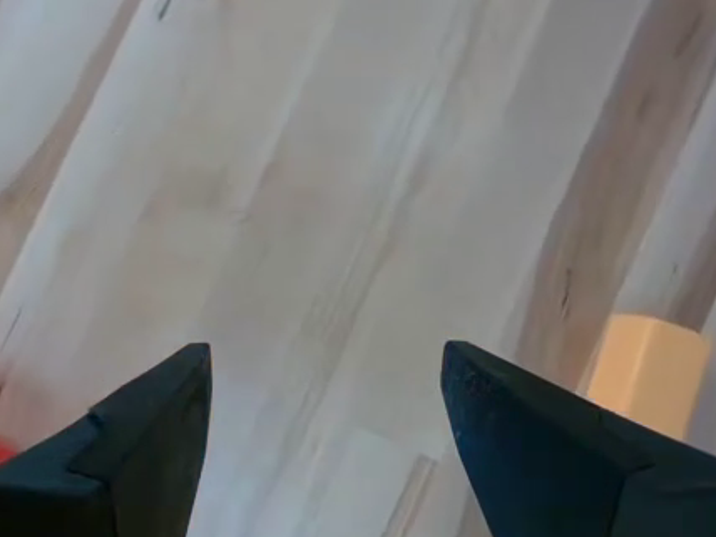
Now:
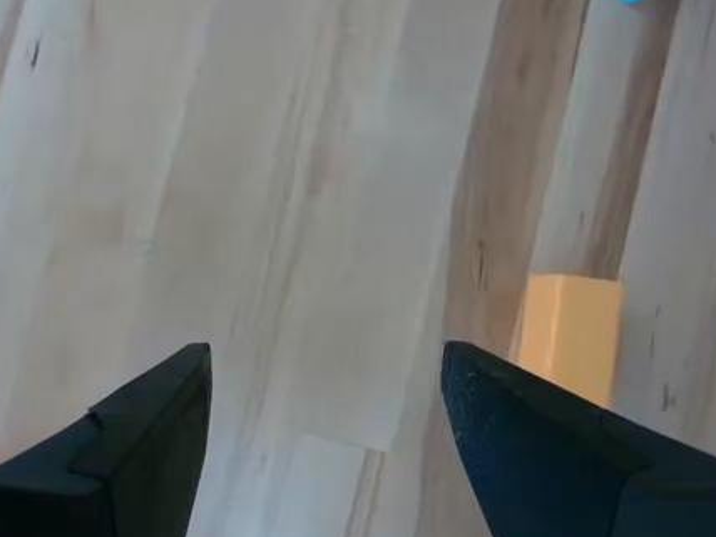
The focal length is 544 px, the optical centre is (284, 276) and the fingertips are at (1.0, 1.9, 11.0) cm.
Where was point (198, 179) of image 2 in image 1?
[303, 161]
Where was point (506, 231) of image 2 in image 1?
[596, 265]
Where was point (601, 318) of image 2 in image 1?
[682, 369]
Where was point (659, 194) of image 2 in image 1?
out of view
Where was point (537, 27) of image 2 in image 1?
[666, 68]
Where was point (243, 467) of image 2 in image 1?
[296, 449]
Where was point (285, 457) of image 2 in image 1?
[336, 450]
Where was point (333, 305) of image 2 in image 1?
[413, 306]
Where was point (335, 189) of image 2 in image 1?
[435, 195]
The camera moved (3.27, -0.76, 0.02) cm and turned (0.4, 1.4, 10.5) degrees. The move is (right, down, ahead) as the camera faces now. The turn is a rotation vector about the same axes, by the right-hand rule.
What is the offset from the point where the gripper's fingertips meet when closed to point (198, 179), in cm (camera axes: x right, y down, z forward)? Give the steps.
Match in image 1: (303, 161)
Lens distortion: small
Without the rotation = (303, 161) rotated by (-0.4, -1.4, -10.5) degrees = (269, 165)
Disparity in x = 269 - 198 = 71 px
Pixels from centre = 269 - 284 = -15 px
Depth = (focal length * move right - pixels from centre * move ahead) / disparity = (544 * 3.27 - (-15) * 0.02) / 71 = (1778.88 - (-0.3)) / 71 = 1779.18 / 71 = 25.1 cm
Right of the camera = (x - centre x) * depth / focal length = (198 - 284) * 25.1 / 544 = -4.0 cm
Down from the camera = (y - centre y) * depth / focal length = (179 - 276) * 25.1 / 544 = -4.5 cm
Offset = (right, down, depth) - fingertips = (-4.0, -4.5, 25.1) - (1.0, 1.9, 11.0) = (-5.0, -6.4, 14.1) cm
Between the fingers? no
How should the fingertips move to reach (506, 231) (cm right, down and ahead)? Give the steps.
Match in image 1: (596, 265)
Lens distortion: small
Without the rotation = (596, 265) rotated by (-0.4, -1.4, -10.5) degrees = (572, 214)
Disparity in x = 572 - 506 = 66 px
Pixels from centre = 572 - 284 = 288 px
Depth = (focal length * move right - pixels from centre * move ahead) / disparity = (544 * 3.27 - 288 * 0.02) / 66 = (1778.88 - 5.76) / 66 = 1773.12 / 66 = 26.9 cm
Right of the camera = (x - centre x) * depth / focal length = (506 - 284) * 26.9 / 544 = 11.0 cm
Down from the camera = (y - centre y) * depth / focal length = (231 - 276) * 26.9 / 544 = -2.2 cm
Offset = (right, down, depth) - fingertips = (11.0, -2.2, 26.9) - (1.0, 1.9, 11.0) = (10.0, -4.1, 15.9) cm
Between the fingers? no
